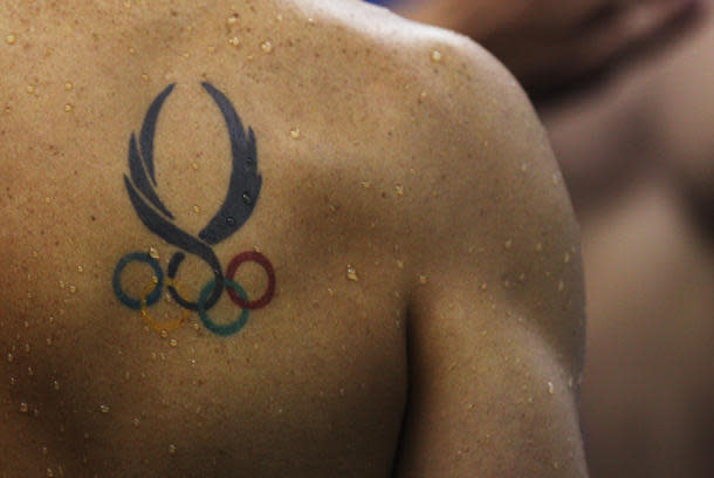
Prompt: Camera distance of the olympic rings tattoo at pixel (206, 237)?
Response: 58.9 cm.

Prompt: Find the distance between point (27, 179) and the camera.
Response: 58.9 cm.

Prompt: i need the depth for point (273, 260)
Response: 59.4 cm.

Prompt: How much distance separates the camera from point (347, 62)?
Response: 61.1 cm.

Prompt: Find the distance between point (404, 192) and the camera.
Response: 60.8 cm.

